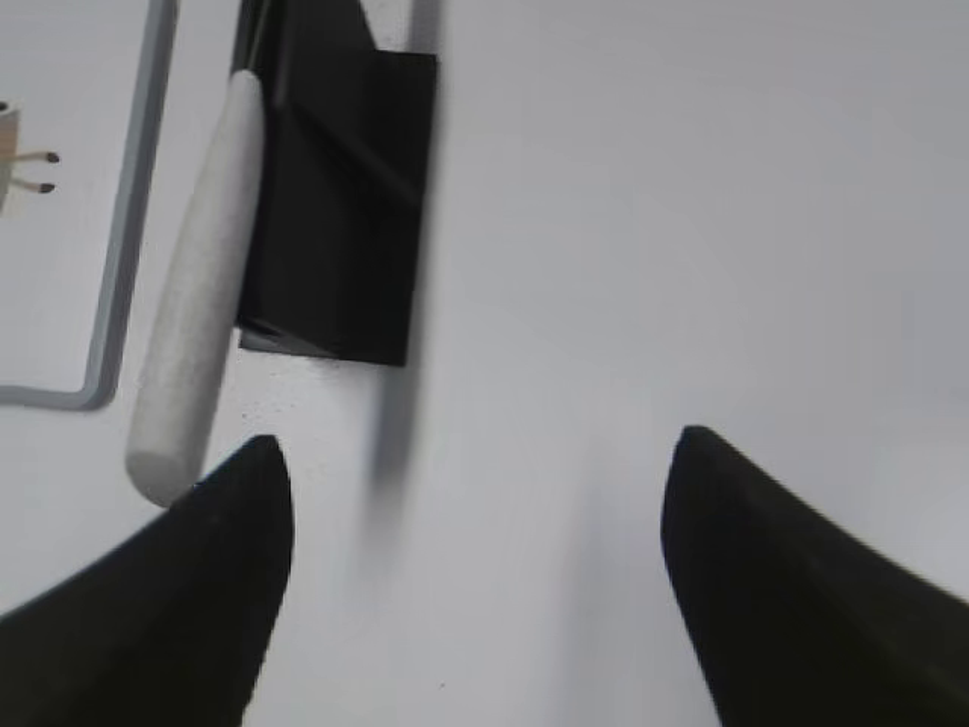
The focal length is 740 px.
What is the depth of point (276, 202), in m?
0.24
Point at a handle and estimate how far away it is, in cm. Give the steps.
Position in the image: (176, 402)
Edge pixels: (153, 502), (252, 73)
Size in the image = √((252 - 153)² + (502 - 73)²) = 440 px
Physical size ≈ 12.9 cm
Depth = focal length · physical size / size in the image = 740 · 12.9 / 440 = 21.7 cm
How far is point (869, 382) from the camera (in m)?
0.34
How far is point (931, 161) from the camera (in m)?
0.35
